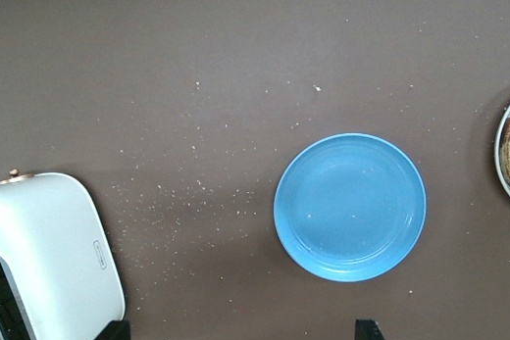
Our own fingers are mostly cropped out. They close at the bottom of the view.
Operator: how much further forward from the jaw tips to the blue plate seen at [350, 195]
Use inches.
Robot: 13.6 inches
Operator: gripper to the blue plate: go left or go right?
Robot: right
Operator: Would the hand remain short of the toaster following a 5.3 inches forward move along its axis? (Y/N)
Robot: Y
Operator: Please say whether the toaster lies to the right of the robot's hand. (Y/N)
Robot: N
